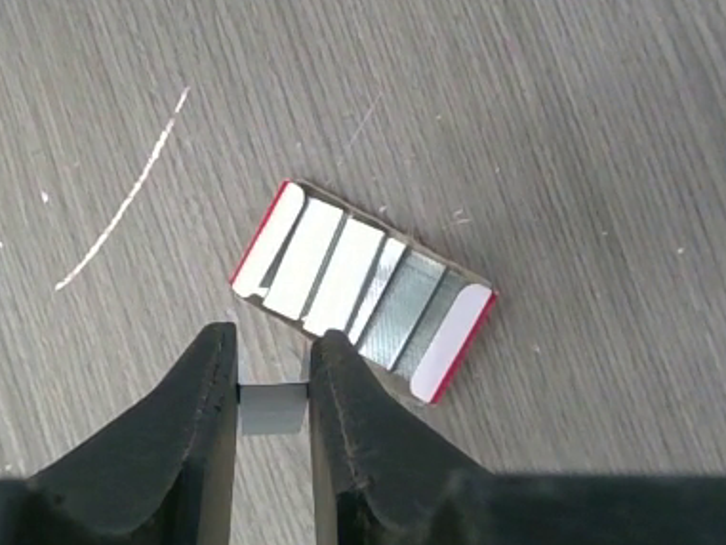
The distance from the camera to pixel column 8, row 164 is 0.268 metres.
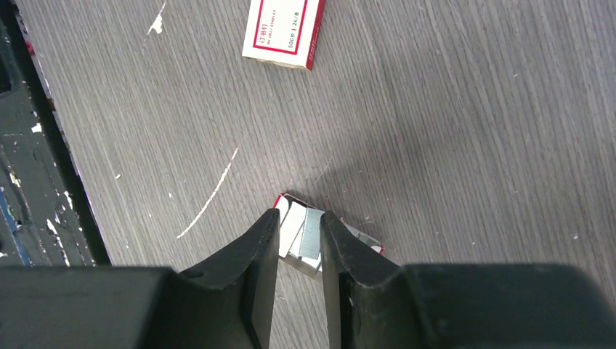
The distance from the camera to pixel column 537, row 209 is 0.176 metres.
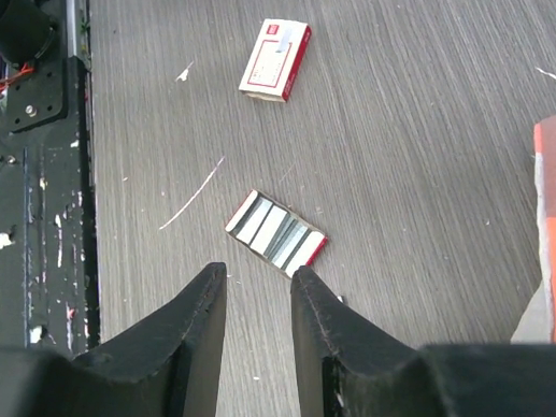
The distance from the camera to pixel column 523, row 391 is 0.032 metres.
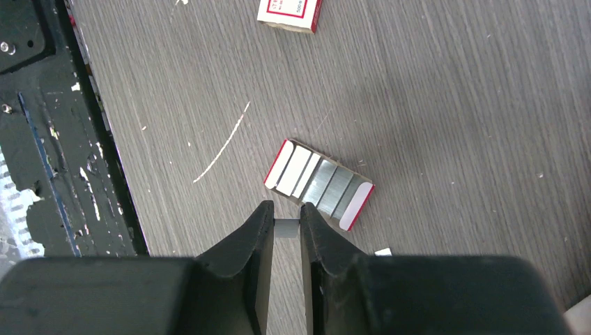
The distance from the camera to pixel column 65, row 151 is 0.268 metres.
